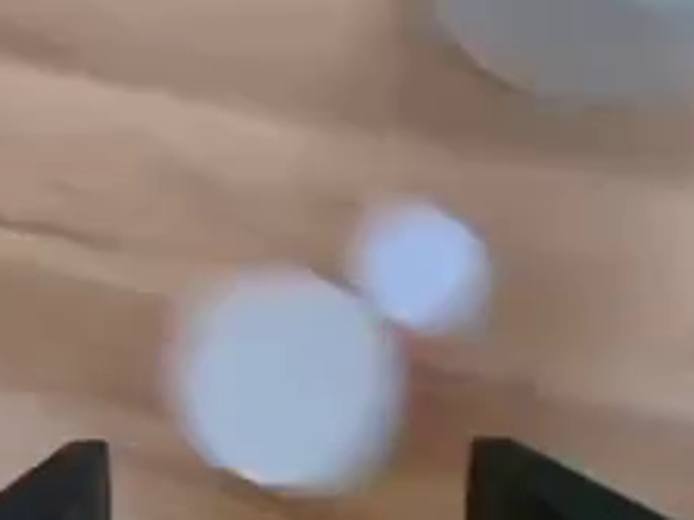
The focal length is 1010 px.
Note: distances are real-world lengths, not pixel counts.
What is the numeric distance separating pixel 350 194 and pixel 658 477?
4.31 inches

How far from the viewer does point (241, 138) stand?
0.284 meters

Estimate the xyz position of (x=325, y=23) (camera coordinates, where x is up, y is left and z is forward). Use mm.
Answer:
(67, 7, 290)

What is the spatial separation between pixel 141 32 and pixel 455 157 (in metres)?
0.096

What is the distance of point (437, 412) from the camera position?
273mm

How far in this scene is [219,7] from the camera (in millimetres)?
290

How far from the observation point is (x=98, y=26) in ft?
0.949

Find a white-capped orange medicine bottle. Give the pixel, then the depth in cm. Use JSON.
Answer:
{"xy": [284, 378], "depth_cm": 21.0}

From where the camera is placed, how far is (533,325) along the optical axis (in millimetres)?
277

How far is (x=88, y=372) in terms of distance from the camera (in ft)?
0.897

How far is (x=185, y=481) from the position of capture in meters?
0.269

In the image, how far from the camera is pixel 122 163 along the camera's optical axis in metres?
0.283

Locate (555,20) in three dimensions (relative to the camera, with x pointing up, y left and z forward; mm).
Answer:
(55, -47, 245)

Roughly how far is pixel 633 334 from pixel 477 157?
62 mm

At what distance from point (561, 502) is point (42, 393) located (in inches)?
8.30
